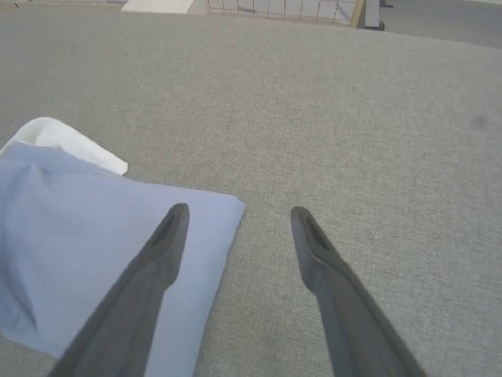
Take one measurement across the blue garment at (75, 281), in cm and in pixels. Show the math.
Physical size ≈ 14.9 cm
Opposite edges: (56, 356), (105, 170)
Size in pixels = sqrt((105 - 56)^2 + (356 - 170)^2) = 192 px
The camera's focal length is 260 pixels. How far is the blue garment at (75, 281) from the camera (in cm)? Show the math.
Distance from the camera = focal length * physical size / size in pixels = 260 * 14.9 / 192 = 20.2 cm
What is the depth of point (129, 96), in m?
0.293
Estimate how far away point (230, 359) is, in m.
0.182
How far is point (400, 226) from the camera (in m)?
0.201
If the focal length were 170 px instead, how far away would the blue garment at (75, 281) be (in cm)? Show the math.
Distance from the camera = focal length * physical size / size in pixels = 170 * 14.9 / 192 = 13.2 cm
